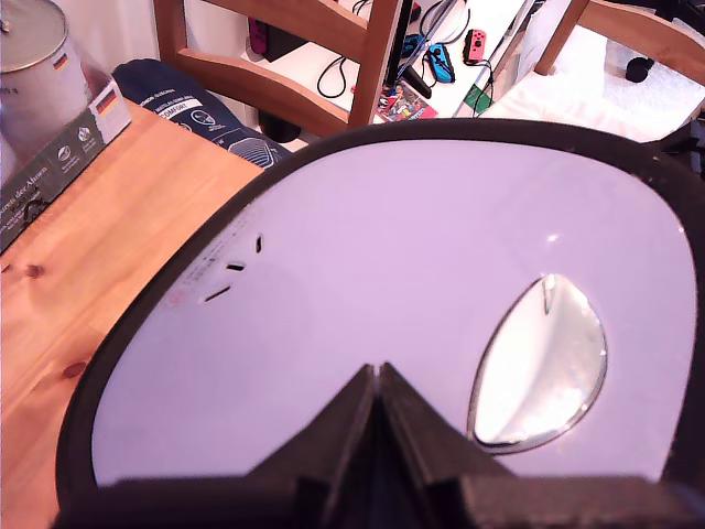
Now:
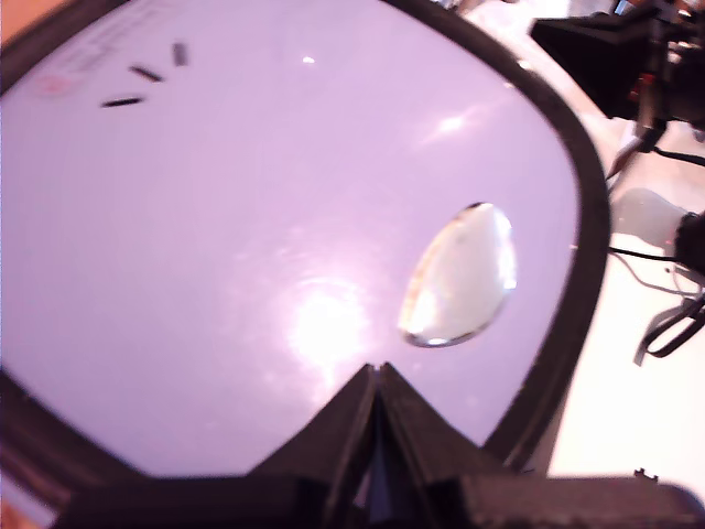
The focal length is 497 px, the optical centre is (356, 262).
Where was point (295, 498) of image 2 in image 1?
on the gripper
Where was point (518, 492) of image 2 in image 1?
on the gripper
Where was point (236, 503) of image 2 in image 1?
on the gripper
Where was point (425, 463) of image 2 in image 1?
on the gripper
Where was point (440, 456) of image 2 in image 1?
on the gripper
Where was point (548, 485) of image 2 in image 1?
on the gripper
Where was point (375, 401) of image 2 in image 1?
on the gripper
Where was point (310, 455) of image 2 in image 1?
on the gripper
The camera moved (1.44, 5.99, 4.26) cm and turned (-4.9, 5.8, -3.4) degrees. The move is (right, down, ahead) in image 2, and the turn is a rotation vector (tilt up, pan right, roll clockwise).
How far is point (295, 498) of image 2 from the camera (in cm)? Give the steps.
Same point in image 1: it moves with the camera, so can't triangulate
Depth ≈ 5.5 cm
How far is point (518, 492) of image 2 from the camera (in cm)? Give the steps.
Same point in image 1: it moves with the camera, so can't triangulate
Depth ≈ 5.5 cm
